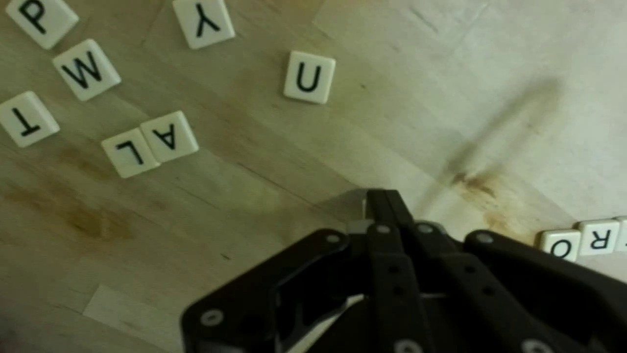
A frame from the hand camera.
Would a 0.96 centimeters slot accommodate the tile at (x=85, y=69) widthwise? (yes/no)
No.

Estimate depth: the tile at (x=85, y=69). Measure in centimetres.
Close to 14.4 centimeters.

